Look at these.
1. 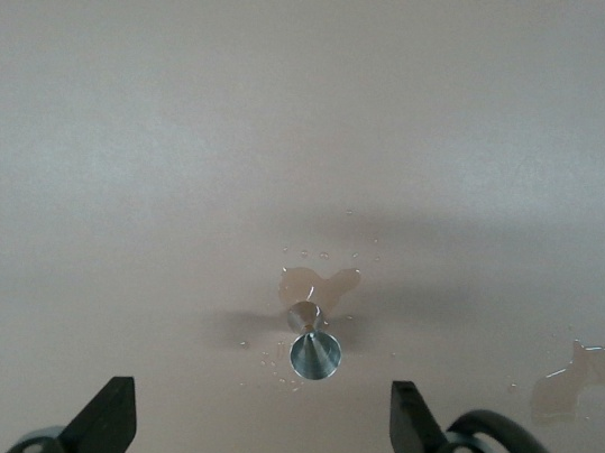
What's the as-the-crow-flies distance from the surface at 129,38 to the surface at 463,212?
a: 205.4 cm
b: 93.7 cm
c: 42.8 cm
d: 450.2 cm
c: 42.8 cm
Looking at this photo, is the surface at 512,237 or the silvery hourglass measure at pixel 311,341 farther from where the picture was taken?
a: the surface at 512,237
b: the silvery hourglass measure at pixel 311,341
a: the surface at 512,237
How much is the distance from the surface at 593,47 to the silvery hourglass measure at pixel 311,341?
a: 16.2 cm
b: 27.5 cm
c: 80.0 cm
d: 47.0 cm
d: 47.0 cm
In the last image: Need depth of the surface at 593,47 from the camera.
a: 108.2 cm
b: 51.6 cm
b: 51.6 cm
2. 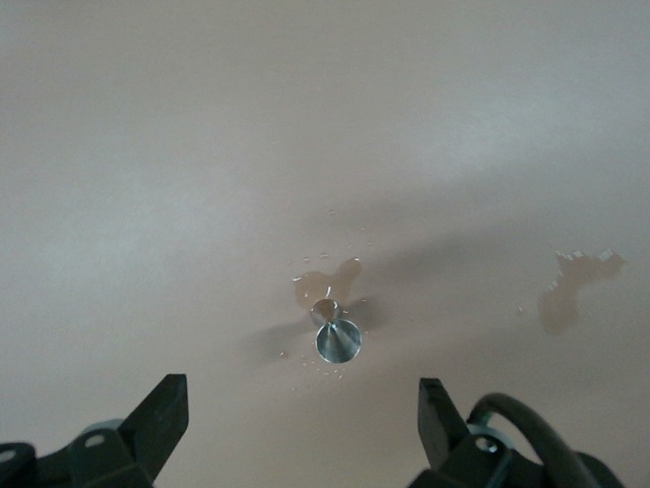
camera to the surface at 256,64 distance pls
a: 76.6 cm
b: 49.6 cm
b: 49.6 cm
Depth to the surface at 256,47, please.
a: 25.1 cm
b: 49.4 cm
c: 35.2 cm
b: 49.4 cm
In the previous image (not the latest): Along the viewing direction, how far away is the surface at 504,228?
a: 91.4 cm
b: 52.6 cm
b: 52.6 cm
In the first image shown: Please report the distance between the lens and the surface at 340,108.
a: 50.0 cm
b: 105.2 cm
a: 50.0 cm
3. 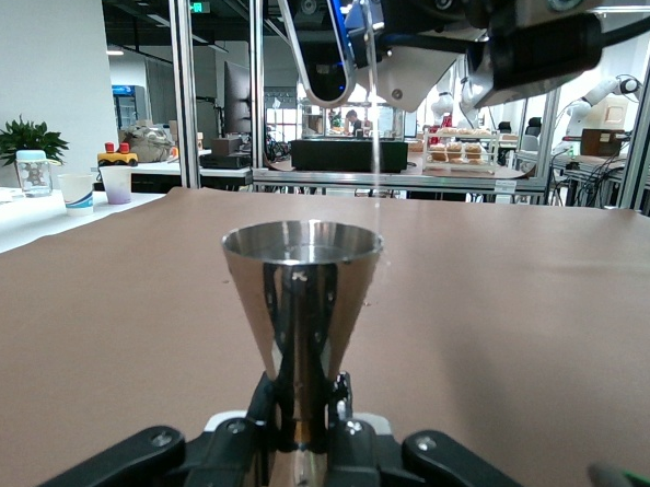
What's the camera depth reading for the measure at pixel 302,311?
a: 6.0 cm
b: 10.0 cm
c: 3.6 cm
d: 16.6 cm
b: 10.0 cm
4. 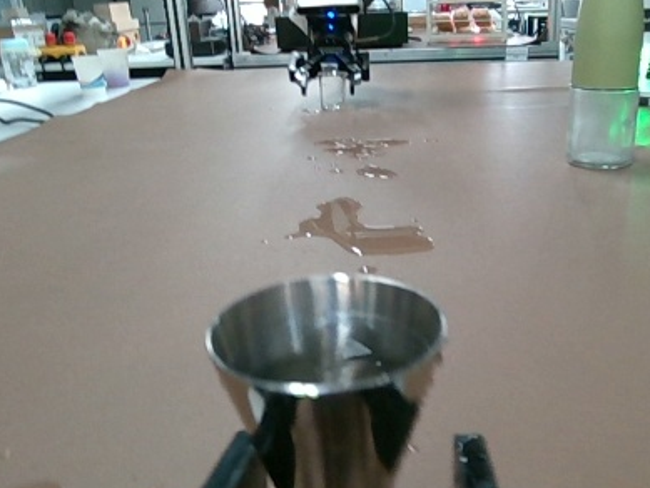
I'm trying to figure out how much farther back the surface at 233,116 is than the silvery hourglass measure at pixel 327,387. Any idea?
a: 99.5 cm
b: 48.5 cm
a: 99.5 cm
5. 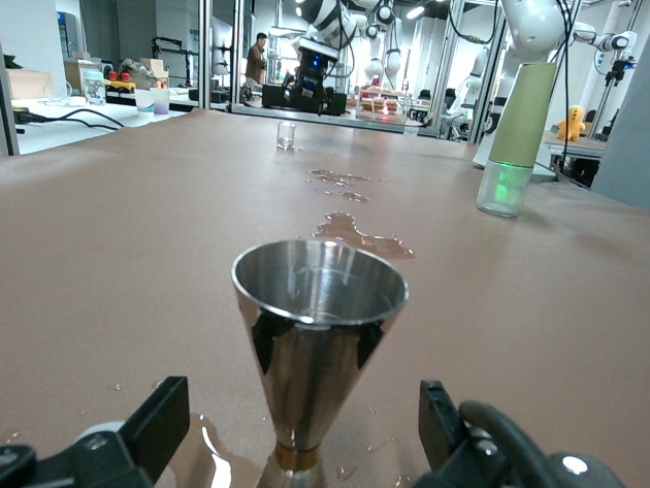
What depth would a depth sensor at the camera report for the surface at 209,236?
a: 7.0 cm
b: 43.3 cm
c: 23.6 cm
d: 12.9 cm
b: 43.3 cm
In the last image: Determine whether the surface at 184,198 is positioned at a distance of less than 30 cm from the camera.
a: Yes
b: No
b: No
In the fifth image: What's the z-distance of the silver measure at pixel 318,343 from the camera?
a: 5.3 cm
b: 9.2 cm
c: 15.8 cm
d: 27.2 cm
b: 9.2 cm
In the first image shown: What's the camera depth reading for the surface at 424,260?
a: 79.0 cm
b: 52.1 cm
b: 52.1 cm
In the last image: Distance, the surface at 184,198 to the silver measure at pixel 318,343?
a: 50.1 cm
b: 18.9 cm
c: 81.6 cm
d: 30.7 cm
a: 50.1 cm
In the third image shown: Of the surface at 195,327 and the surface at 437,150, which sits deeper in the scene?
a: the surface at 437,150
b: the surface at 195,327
a: the surface at 437,150
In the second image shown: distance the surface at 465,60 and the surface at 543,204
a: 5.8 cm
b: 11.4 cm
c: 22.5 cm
c: 22.5 cm
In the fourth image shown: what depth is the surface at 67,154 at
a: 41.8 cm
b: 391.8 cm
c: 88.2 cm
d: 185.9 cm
c: 88.2 cm
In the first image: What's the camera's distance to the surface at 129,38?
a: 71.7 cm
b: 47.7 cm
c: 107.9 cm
b: 47.7 cm
